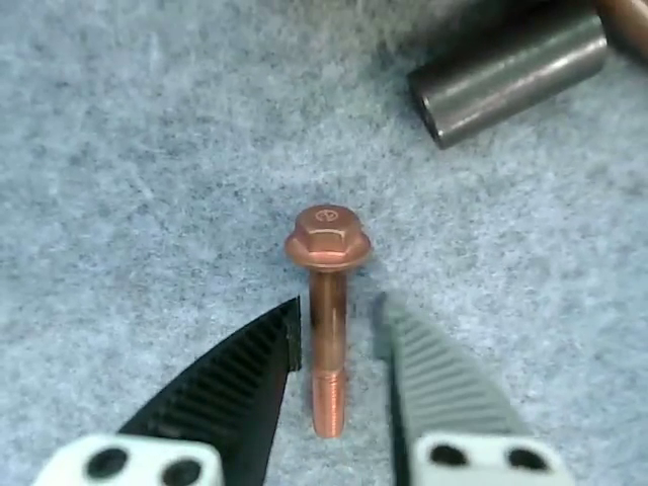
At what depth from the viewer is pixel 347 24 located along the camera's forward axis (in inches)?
3.79

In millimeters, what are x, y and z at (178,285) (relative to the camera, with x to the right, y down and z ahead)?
(-39, 12, 124)

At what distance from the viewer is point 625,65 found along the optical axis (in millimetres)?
99

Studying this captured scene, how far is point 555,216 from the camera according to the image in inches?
4.46

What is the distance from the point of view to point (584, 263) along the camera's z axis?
11.9 centimetres

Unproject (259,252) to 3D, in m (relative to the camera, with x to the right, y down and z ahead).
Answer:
(-0.017, 0.003, 0.119)

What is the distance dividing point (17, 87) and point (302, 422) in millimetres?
118

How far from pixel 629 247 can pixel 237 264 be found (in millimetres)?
101

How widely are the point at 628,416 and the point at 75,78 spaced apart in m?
0.177

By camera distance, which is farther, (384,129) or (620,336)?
(620,336)

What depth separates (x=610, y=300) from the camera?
0.403ft

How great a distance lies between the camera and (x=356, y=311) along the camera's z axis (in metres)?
0.126

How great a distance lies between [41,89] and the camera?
0.337ft

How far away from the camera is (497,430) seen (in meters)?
0.078

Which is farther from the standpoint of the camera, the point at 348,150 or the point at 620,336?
the point at 620,336
